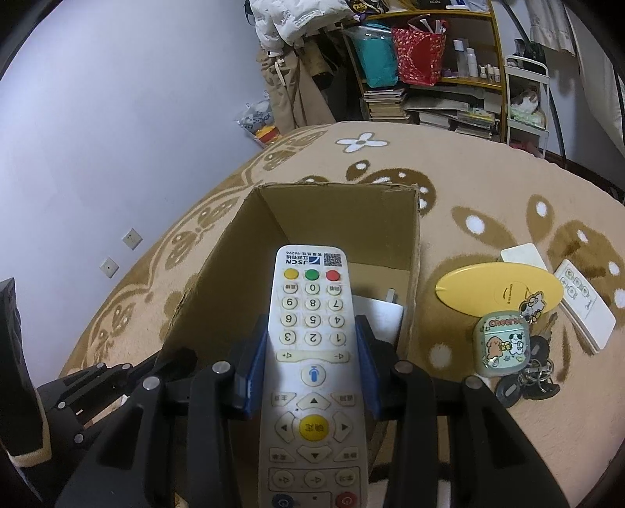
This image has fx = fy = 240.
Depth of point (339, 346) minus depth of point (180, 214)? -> -1041 millimeters
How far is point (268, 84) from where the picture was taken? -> 981 millimeters
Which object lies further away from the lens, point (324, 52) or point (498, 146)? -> Point (324, 52)
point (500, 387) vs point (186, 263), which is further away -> Point (186, 263)
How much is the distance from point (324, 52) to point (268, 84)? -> 338 millimeters
